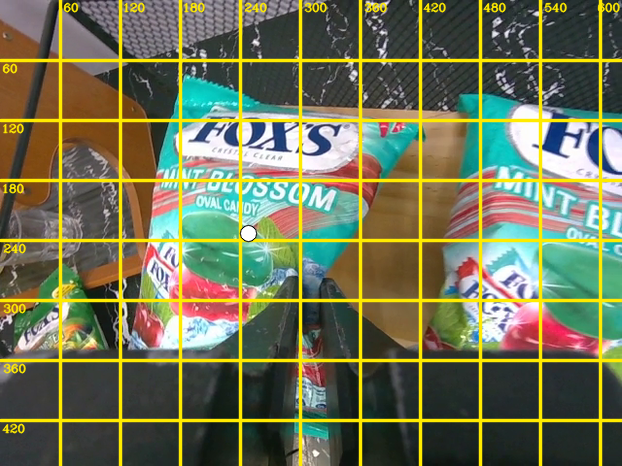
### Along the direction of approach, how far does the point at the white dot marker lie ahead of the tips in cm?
About 2.2cm.

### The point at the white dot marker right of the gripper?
No.

